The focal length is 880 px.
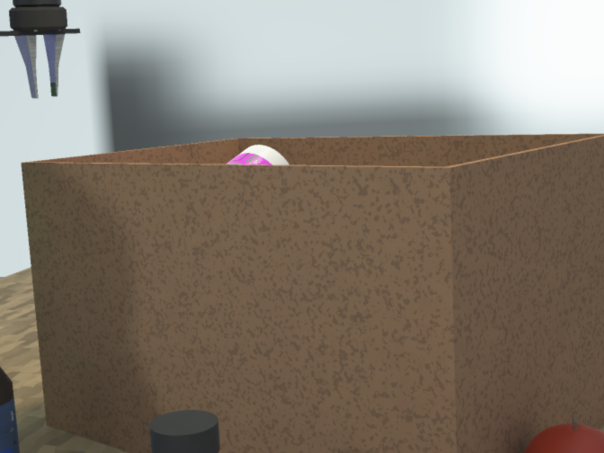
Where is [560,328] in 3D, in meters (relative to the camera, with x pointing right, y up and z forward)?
(0.173, -0.068, 0.598)

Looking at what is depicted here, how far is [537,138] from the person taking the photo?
27.56 inches

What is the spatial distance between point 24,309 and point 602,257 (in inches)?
30.30

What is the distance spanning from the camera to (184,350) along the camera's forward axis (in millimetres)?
610

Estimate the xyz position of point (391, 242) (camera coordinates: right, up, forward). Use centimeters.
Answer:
(5.0, -0.9, 49.3)

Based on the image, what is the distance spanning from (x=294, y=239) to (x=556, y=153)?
183mm

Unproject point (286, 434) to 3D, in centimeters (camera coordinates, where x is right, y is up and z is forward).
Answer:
(-1.0, -13.3, 56.3)

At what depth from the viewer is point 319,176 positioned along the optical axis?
51.6 centimetres

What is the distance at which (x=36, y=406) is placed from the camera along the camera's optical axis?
0.775 meters

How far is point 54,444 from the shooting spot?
2.254ft

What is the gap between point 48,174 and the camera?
0.675m

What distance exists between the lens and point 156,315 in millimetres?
622

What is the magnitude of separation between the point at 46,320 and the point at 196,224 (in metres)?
0.198

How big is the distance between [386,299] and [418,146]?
292 mm

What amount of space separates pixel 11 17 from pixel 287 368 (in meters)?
0.679

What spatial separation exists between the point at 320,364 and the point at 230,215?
0.111 m

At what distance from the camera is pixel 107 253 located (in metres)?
0.646

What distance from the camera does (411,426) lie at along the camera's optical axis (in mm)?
503
